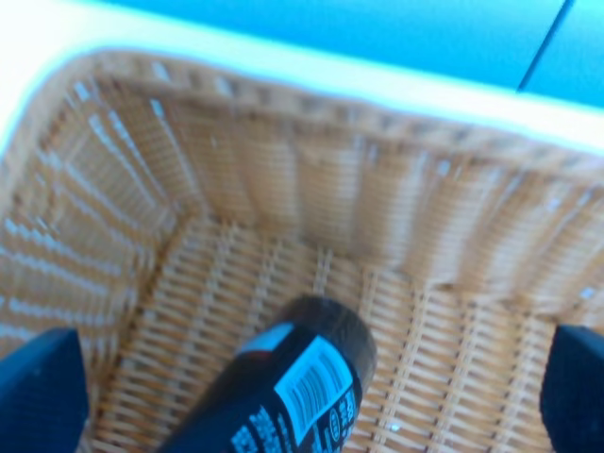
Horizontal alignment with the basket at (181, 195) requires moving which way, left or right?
left
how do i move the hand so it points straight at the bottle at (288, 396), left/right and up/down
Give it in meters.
left 0.006 / down 0.042
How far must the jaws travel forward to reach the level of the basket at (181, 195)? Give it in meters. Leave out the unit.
0.149
